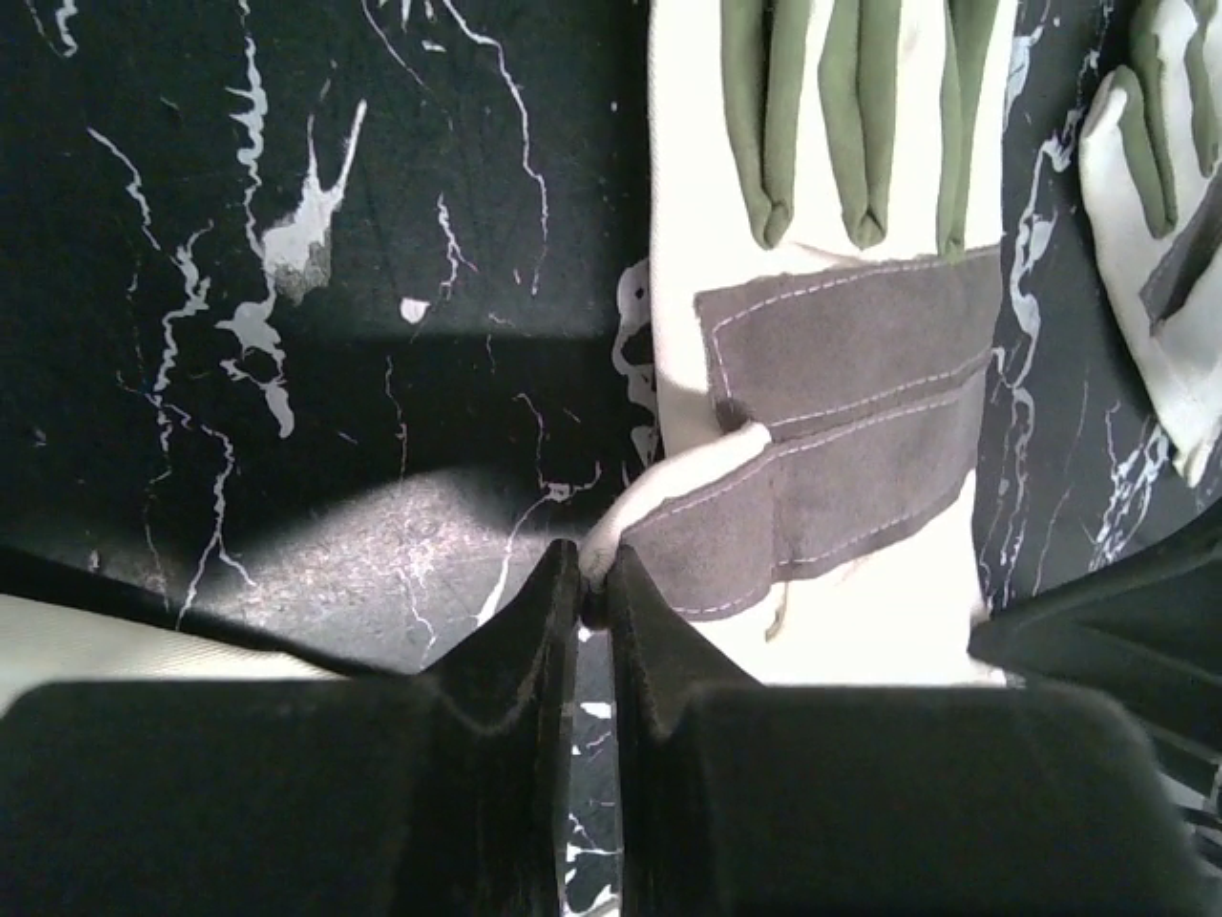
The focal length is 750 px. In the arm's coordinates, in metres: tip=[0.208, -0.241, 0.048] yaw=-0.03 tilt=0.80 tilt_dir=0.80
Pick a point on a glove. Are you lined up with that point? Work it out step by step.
Glove: at (1152, 182)
Going straight down, the gripper lands at: (504, 502)
Offset right in the image ≈ 0.268 m
Offset up in the image ≈ 0.079 m
Image right, in the arm's axes = (cos(yaw), sin(yaw)) = (cos(-0.03), sin(-0.03)) = (1.000, -0.030)
Image up, in the arm's axes = (-sin(yaw), cos(yaw)) = (0.030, 1.000)
Move = offset right × image right + offset up × image up = 0.268 × (1.000, -0.030) + 0.079 × (0.030, 1.000) = (0.270, 0.071) m
Goal = tip + move = (0.208, -0.241) + (0.270, 0.071) = (0.478, -0.170) m
Length of the move = √(0.270² + 0.071²) = 0.279 m
Lined up (within 0.02 m)? 0.279 ≥ 0.02, so no
